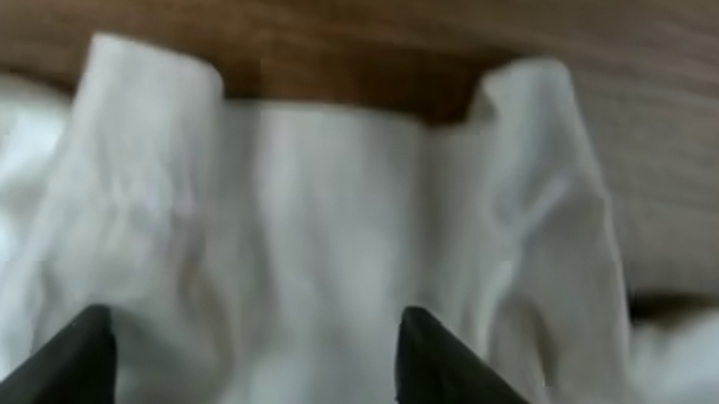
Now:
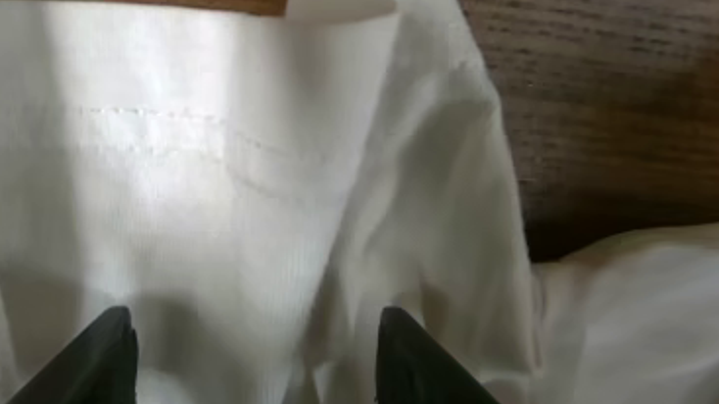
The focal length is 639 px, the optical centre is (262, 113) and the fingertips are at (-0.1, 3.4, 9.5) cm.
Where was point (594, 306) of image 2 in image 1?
[669, 364]
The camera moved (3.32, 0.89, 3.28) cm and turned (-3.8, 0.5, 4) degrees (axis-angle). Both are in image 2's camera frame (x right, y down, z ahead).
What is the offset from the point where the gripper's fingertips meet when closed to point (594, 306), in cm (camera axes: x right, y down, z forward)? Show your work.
In image 1: (669, 364)
Lens distortion: small
Corrected for the turn = (669, 364) rotated by (3.8, -0.5, -4) degrees = (667, 287)
Parallax in x = 667 − 594 = 73 px
Pixels from centre = 667 − 262 = 405 px
Depth = (focal length × move right − pixels from centre × move ahead) / parallax = (639 × 3.32 − 405 × 3.28) / 73 = (2121.48 − 1328.4) / 73 = 793.08 / 73 = 10.9 cm
Right of the camera = (x − centre x) × depth / focal length = (594 − 262) × 10.9 / 639 = 5.7 cm
Down from the camera = (y − centre y) × depth / focal length = (306 − 113) × 10.9 / 639 = 3.3 cm
Offset = (right, down, depth) − fingertips = (5.7, 3.3, 10.9) − (-0.1, 3.4, 9.5) = (5.8, -0.1, 1.4) cm
Would the fingertips close on that exact spot? no
